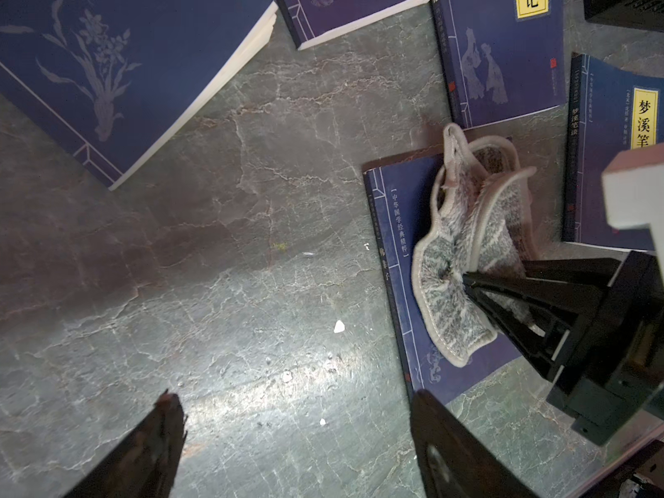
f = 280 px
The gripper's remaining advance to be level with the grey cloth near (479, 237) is 11 cm.
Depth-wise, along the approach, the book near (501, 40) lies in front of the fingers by 23 cm.
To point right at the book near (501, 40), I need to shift 18 cm right and 13 cm up.
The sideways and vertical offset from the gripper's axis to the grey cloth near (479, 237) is 13 cm right and 1 cm up.
